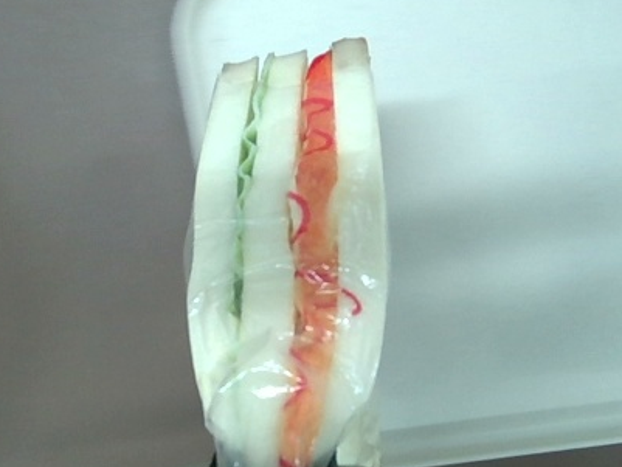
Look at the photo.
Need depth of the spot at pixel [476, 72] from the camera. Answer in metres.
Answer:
About 0.289 m.
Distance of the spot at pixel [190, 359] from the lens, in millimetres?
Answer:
About 329 mm.
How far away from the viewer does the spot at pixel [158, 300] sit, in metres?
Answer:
About 0.323 m.
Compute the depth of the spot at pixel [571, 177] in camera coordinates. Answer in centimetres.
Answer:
About 29.6 cm.
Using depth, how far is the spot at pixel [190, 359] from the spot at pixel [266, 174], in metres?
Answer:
About 0.208 m.
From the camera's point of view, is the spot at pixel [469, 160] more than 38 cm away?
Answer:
No.
